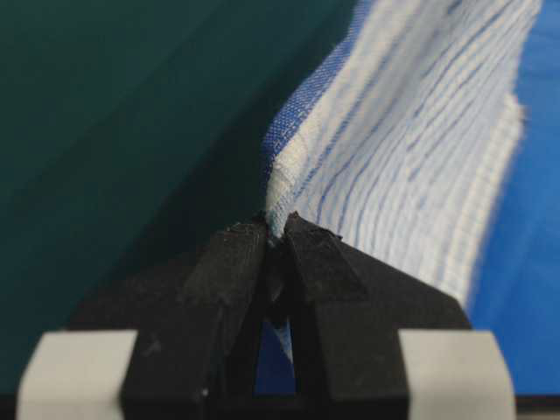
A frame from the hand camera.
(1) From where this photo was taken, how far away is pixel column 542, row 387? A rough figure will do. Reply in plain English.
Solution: The estimated depth of pixel column 542, row 387 from the camera is 31cm.
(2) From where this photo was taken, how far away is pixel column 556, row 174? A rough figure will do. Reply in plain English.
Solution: The estimated depth of pixel column 556, row 174 from the camera is 40cm.
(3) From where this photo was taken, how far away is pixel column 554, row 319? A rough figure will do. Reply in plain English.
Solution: The estimated depth of pixel column 554, row 319 from the camera is 33cm.
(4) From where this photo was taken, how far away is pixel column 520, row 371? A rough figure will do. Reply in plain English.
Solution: The estimated depth of pixel column 520, row 371 from the camera is 32cm.
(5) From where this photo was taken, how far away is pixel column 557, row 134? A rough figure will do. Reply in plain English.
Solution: The estimated depth of pixel column 557, row 134 from the camera is 42cm.
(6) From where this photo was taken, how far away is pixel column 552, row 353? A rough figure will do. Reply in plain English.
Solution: The estimated depth of pixel column 552, row 353 from the camera is 32cm.
